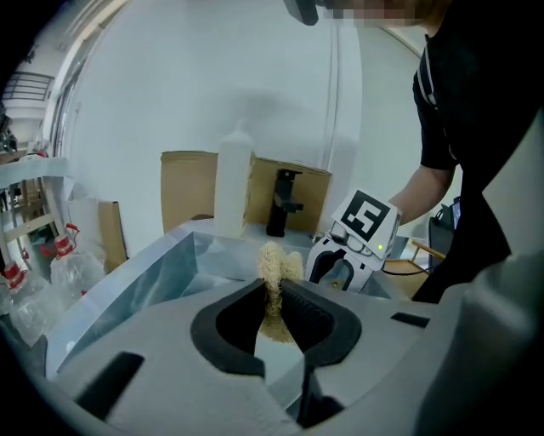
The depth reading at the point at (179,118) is 34.5 cm.
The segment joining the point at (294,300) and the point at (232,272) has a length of 28.4 cm.
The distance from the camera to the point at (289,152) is 39.6 cm.
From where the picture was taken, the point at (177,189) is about 39.8 cm away.
